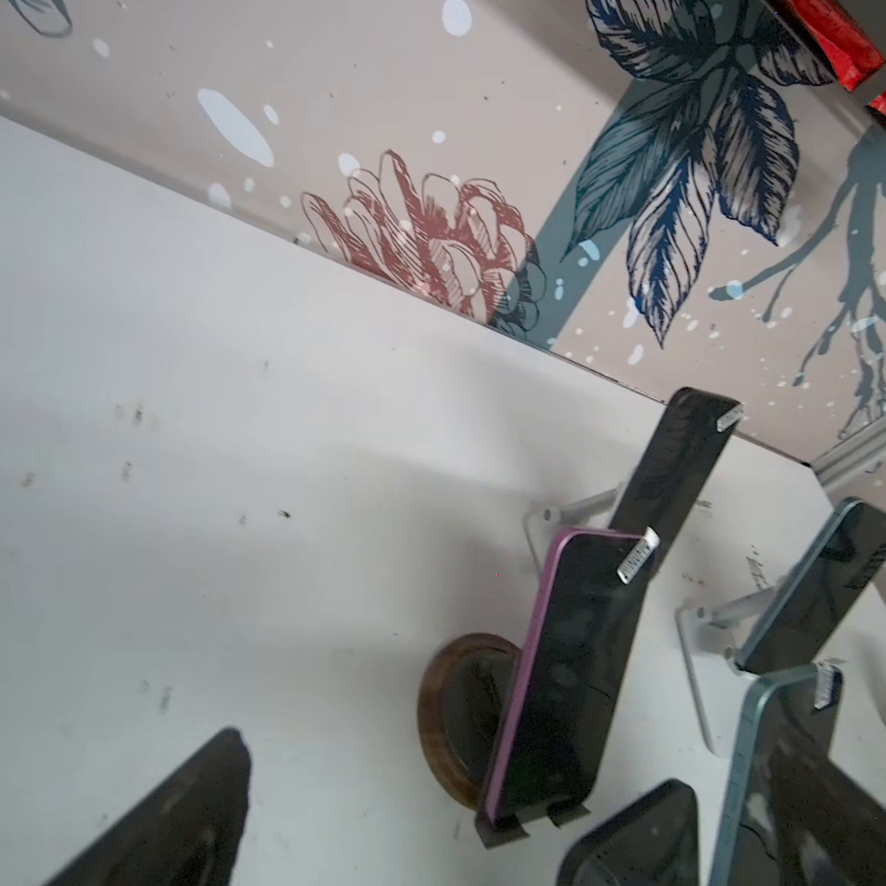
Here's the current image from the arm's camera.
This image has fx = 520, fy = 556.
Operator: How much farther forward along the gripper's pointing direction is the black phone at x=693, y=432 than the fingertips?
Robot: around 24cm
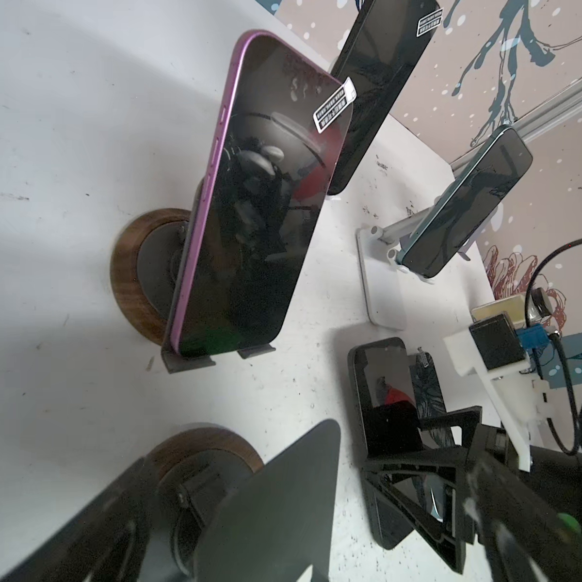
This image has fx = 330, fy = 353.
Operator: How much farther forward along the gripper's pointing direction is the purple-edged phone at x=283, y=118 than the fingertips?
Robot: around 10cm
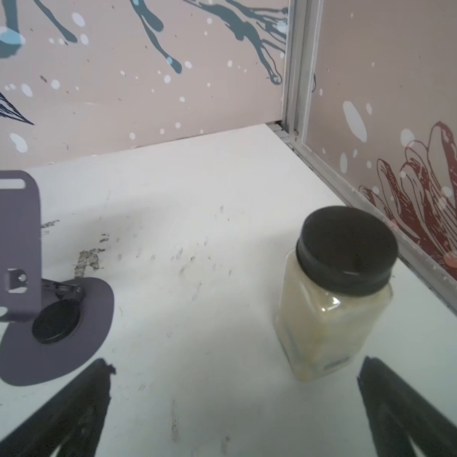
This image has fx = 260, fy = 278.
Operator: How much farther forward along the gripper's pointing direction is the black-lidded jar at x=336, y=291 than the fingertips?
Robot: around 2cm
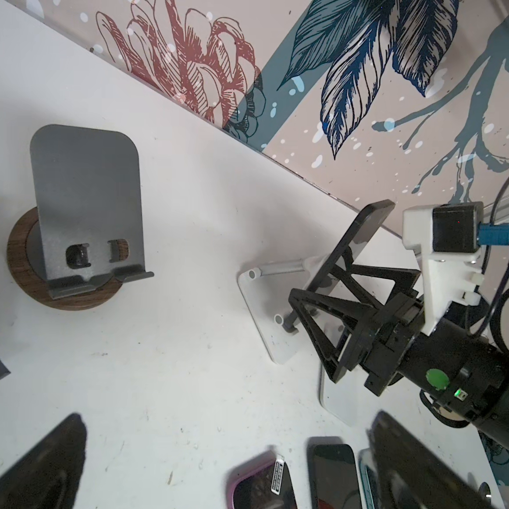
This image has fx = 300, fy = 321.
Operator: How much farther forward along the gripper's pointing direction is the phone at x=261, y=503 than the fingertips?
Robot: around 8cm
